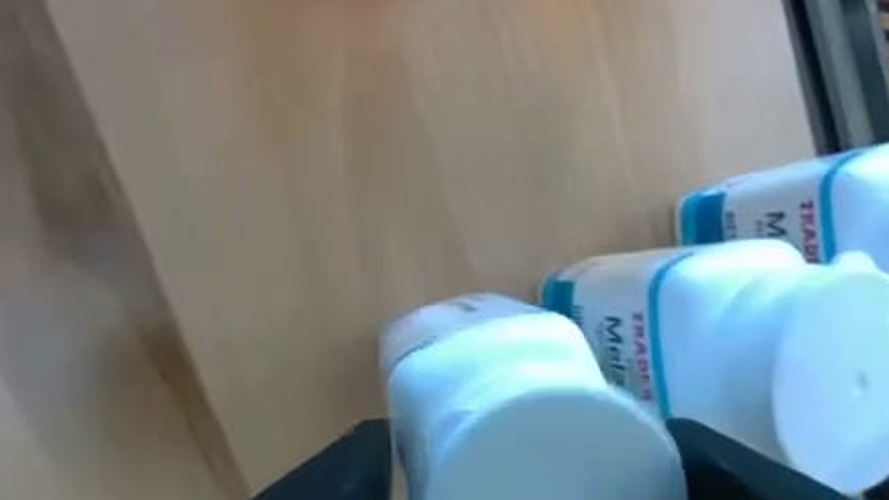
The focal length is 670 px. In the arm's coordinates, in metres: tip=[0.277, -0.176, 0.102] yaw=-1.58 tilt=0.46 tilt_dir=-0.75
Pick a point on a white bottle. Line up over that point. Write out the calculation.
White bottle: at (535, 470)
Going straight down, the gripper lands at: (552, 464)
Offset right in the image ≈ -0.010 m
Offset up in the image ≈ 0.003 m
Image right, in the arm's axes = (cos(yaw), sin(yaw)) = (cos(-1.58), sin(-1.58)) = (-0.009, -1.000)
Image up, in the arm's axes = (-sin(yaw), cos(yaw)) = (1.000, -0.009)
Move = offset right × image right + offset up × image up = -0.010 × (-0.009, -1.000) + 0.003 × (1.000, -0.009) = (0.003, 0.010) m
Goal = tip + move = (0.277, -0.176) + (0.003, 0.010) = (0.280, -0.166) m
Distance to move = √(0.003² + 0.010²) = 0.010 m
Lined up to begin with (within 0.02 m)? 0.010 < 0.02, so yes
